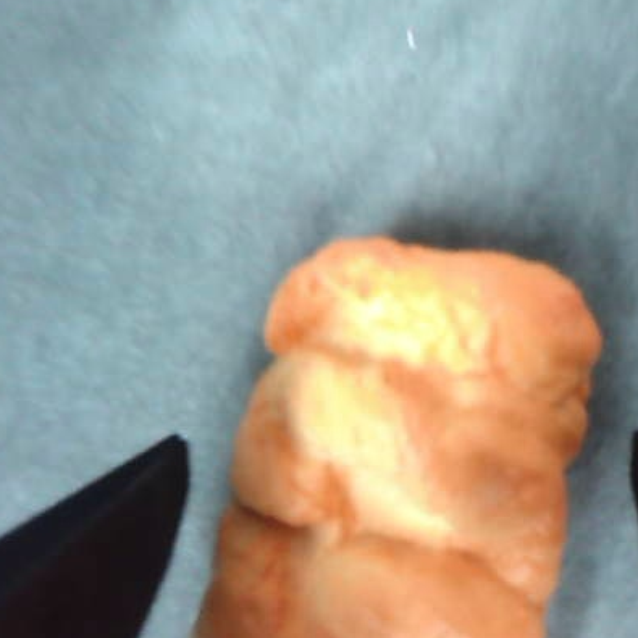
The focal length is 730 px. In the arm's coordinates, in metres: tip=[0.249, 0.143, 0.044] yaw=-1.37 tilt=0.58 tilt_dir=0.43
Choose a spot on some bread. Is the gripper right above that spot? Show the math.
Bread: at (402, 478)
Where the gripper would land: (412, 456)
Gap right in the picture: about 0.001 m
Gap up in the picture: about -0.002 m
Picture right, in the arm's axes = (cos(yaw), sin(yaw)) = (cos(-1.37), sin(-1.37)) = (0.199, -0.980)
Picture up, in the arm's axes = (-sin(yaw), cos(yaw)) = (0.980, 0.199)
Move = gap right * picture right + gap up * picture up = 0.001 * (0.199, -0.980) + (-0.002) * (0.980, 0.199) = (-0.002, -0.001) m
New position = tip + move = (0.249, 0.143) + (-0.002, -0.001) = (0.247, 0.142) m
Length of the move = sqrt((-0.002)^2 + (-0.001)^2) = 0.002 m
Lined up (within 0.02 m)? 0.002 < 0.02, so yes
